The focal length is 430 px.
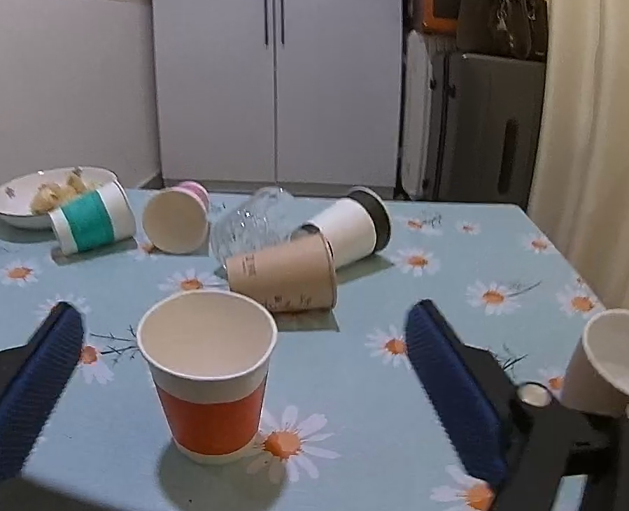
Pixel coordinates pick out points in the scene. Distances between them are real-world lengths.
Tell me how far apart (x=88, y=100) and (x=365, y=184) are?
1.127m

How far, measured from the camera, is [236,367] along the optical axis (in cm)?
23.3

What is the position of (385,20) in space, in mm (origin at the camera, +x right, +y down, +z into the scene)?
(304, -878, 1457)

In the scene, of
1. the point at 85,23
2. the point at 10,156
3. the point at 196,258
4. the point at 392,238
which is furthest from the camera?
the point at 85,23

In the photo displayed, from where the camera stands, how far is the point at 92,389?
0.278m

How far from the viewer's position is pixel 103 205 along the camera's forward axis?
442 millimetres

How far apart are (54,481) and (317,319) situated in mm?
251

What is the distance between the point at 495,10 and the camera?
3.403 ft

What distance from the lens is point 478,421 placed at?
84 mm

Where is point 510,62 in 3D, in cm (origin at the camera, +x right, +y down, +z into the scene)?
(58.5, -51.8, 105.2)

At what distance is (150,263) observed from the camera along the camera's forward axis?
448mm

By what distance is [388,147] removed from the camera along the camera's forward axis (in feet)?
5.552

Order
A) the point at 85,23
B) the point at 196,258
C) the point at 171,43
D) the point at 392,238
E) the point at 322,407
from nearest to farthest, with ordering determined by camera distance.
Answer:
1. the point at 322,407
2. the point at 196,258
3. the point at 392,238
4. the point at 85,23
5. the point at 171,43

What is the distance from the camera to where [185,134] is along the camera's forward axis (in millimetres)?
1688

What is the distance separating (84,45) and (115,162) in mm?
454

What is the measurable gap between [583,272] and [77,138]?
1562 mm

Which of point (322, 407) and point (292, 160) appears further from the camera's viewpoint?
point (292, 160)

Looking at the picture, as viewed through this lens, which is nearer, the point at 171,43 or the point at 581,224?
the point at 581,224

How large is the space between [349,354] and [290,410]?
0.077 metres

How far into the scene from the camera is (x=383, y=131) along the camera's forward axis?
166.3 cm

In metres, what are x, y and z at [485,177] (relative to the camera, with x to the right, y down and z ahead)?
(0.521, -0.215, 1.213)

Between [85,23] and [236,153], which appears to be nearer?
[85,23]

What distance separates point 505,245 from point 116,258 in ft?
1.550
